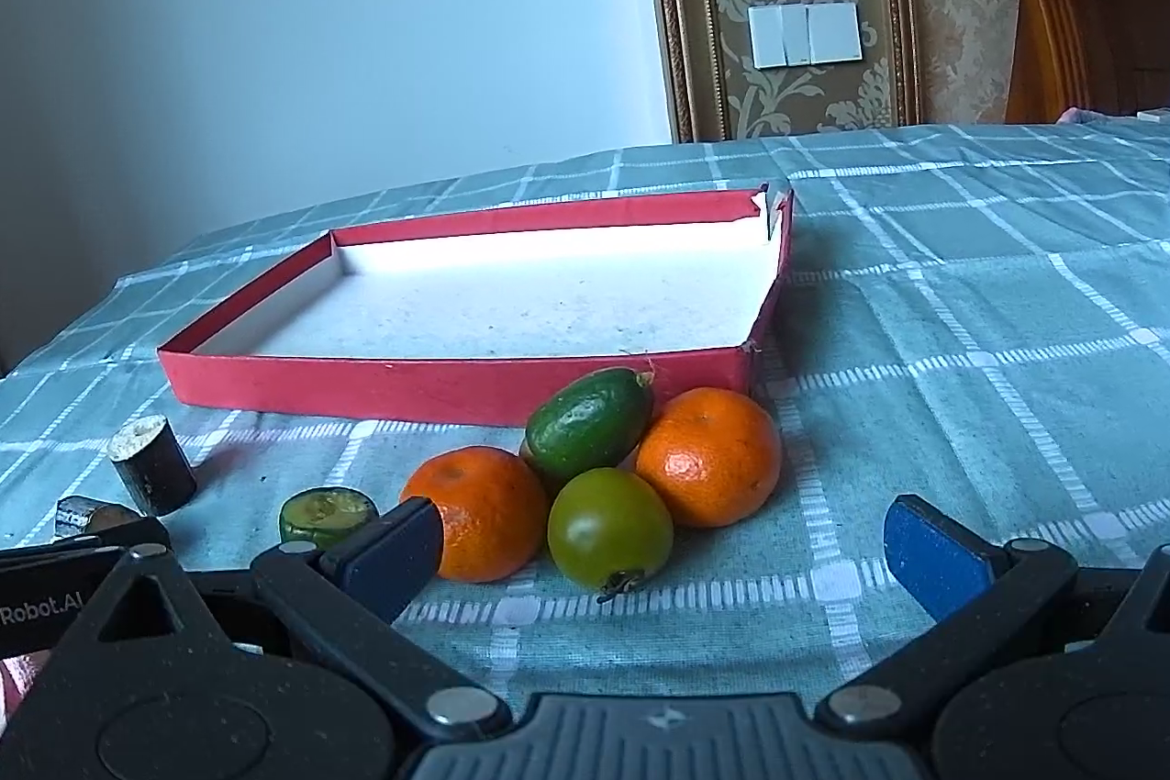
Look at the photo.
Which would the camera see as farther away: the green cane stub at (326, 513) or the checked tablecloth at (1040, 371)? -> checked tablecloth
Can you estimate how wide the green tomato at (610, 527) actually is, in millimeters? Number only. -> 36
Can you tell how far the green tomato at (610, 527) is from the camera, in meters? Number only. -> 0.180
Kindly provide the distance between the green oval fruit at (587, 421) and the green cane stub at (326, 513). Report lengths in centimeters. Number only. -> 8.8
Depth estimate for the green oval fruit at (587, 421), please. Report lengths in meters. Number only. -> 0.202
